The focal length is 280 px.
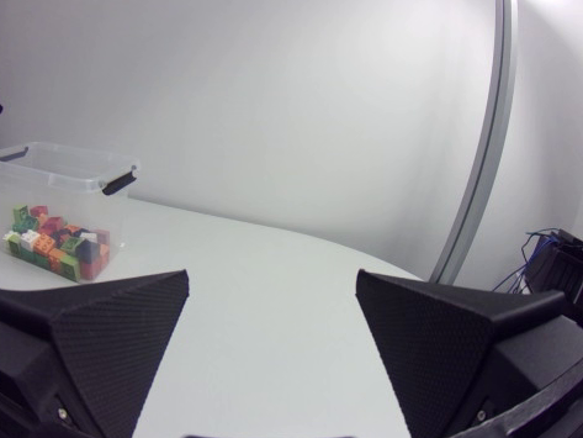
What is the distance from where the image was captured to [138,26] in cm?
55.3

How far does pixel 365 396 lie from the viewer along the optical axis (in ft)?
0.99

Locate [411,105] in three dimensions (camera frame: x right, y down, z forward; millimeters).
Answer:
(357, -328, 726)

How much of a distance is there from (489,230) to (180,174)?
1109 millimetres

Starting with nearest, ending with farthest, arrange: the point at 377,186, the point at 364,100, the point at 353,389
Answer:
the point at 353,389, the point at 364,100, the point at 377,186

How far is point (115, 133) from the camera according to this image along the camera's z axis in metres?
0.66

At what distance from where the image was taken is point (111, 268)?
40.6cm

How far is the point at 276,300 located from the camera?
0.47 meters

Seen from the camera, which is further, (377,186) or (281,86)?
(377,186)

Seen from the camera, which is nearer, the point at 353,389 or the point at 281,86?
the point at 353,389

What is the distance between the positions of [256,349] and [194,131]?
1.874 ft

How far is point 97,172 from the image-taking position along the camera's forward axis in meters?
0.42

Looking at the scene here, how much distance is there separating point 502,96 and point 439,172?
0.35 m

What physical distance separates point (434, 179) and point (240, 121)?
0.62 m

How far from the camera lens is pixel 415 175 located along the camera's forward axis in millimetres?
803

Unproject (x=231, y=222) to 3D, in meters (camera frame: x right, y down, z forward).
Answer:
(-0.162, 0.011, 0.743)

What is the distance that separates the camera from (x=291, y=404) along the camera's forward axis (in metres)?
0.27

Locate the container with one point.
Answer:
[3,167]
